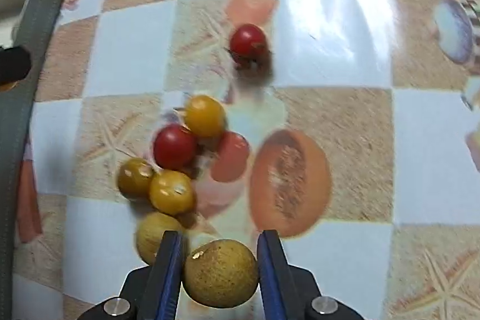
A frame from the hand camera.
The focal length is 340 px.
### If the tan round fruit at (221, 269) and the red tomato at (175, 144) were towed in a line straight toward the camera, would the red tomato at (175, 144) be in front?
no

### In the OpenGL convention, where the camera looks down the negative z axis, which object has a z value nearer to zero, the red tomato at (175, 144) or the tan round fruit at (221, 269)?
the tan round fruit

